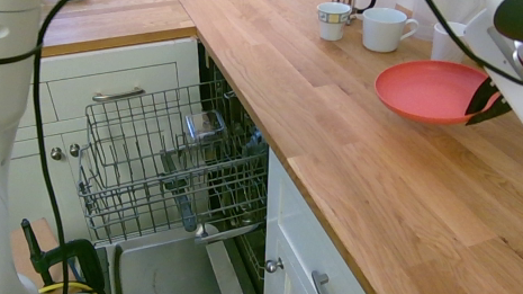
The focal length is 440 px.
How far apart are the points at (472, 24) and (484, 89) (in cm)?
9.3
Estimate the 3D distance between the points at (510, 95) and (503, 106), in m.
0.028
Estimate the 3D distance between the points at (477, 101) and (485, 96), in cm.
1.8
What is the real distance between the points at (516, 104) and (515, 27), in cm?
18.5
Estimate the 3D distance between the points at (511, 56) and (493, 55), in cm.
2.6
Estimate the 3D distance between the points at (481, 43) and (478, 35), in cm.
1.2
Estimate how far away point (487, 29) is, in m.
0.578
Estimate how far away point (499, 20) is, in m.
0.418
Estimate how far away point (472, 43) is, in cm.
60.7
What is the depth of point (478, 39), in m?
0.596
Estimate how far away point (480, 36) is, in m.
0.591
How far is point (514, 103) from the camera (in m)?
0.560
